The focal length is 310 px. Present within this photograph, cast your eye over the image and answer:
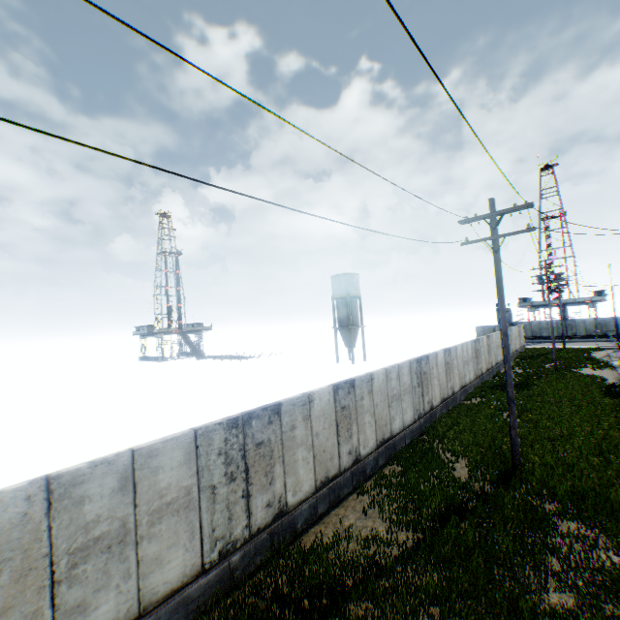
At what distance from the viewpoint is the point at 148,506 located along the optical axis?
582 centimetres

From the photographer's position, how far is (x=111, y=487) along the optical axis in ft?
17.7

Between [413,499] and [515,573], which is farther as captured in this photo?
[413,499]

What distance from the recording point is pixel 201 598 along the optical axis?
6.38m

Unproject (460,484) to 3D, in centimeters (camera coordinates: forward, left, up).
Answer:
(1023, -497, -577)

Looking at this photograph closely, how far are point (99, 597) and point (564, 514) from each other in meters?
11.1

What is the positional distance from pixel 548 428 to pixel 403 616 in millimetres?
11907

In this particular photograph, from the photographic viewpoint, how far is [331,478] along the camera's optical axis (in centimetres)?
986

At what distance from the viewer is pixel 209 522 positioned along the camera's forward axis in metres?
6.69

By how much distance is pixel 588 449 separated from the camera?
12.1m

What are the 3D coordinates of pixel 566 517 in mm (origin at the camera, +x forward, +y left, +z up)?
(8297, -6858, -5561)

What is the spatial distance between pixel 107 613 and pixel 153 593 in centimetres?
76

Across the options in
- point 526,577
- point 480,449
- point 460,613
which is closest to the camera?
point 460,613

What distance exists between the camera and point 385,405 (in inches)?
503

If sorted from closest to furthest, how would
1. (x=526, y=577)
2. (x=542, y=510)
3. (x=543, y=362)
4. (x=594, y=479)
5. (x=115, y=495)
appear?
(x=115, y=495), (x=526, y=577), (x=542, y=510), (x=594, y=479), (x=543, y=362)

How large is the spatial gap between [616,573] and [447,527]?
10.9ft

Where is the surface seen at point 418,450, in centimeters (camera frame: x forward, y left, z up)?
(1312, -457, -597)

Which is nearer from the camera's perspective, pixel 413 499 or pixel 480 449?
pixel 413 499

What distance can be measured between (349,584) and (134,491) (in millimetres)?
4719

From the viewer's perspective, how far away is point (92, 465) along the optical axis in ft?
17.1

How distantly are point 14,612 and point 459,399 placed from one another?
2087 cm

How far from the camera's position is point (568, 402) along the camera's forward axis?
17359 mm

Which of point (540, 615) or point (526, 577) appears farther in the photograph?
point (526, 577)
